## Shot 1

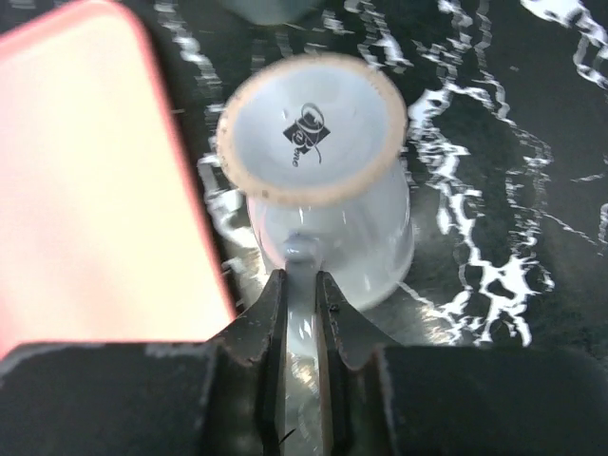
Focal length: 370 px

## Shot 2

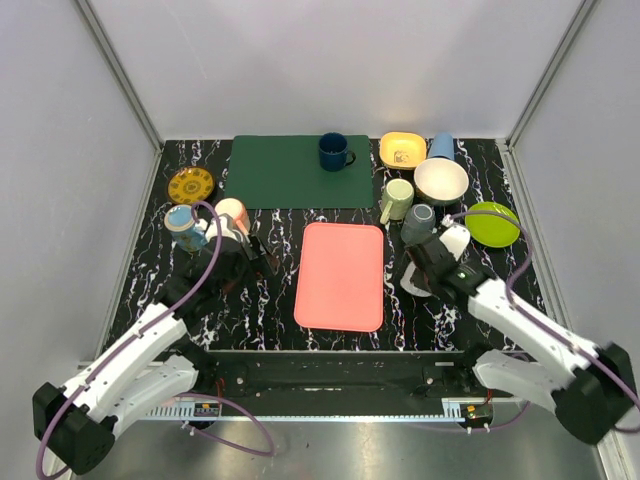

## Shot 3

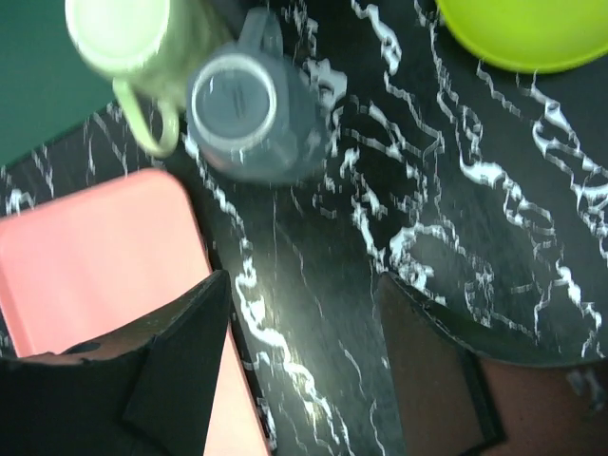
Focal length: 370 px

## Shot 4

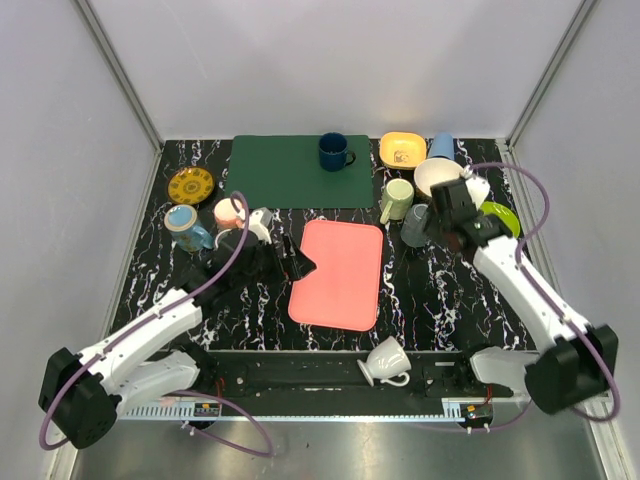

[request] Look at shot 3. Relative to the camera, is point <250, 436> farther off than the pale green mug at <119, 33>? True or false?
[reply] true
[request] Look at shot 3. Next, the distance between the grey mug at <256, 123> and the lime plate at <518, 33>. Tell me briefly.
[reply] Roughly 20.5 cm in a straight line.
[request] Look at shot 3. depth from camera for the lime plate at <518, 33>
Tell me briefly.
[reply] 26.0 cm, roughly.
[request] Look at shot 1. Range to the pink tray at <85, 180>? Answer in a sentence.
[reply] It's about 26.4 cm away.
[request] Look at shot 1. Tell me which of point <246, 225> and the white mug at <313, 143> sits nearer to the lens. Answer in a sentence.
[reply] That's the white mug at <313, 143>.
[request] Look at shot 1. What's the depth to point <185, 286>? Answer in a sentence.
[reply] Point <185, 286> sits about 26.3 cm away.
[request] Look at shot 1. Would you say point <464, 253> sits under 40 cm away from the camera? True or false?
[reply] true
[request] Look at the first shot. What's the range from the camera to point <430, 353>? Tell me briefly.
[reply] About 3.4 cm.
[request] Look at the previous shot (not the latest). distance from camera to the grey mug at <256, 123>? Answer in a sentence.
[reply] The grey mug at <256, 123> sits about 19.4 cm away.
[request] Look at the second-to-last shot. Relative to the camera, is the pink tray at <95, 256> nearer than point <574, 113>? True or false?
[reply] false
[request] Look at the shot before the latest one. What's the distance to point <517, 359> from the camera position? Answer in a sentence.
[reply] The depth is 6.3 cm.
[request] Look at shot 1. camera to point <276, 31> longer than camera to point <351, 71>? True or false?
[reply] true
